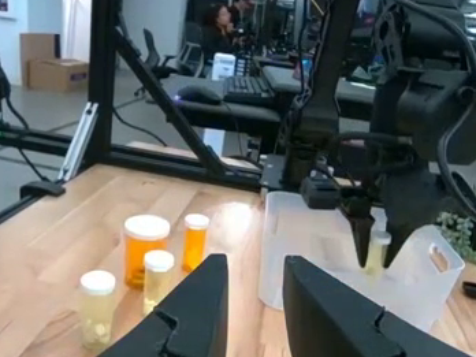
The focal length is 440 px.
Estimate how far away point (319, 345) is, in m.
0.082
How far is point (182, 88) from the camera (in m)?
1.194
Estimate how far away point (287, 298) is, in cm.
10.2
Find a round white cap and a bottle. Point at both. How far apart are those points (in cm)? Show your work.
Round white cap: pixel (159, 260), depth ≈ 39.3 cm
Bottle: pixel (99, 281), depth ≈ 34.6 cm
Offset in the image plane ≈ 4.2 cm
Depth offset = 39.3 - 34.6 = 4.7 cm
Distance = √(offset in the image plane² + depth offset²) = √(4.2² + 4.7²) = 6.3 cm
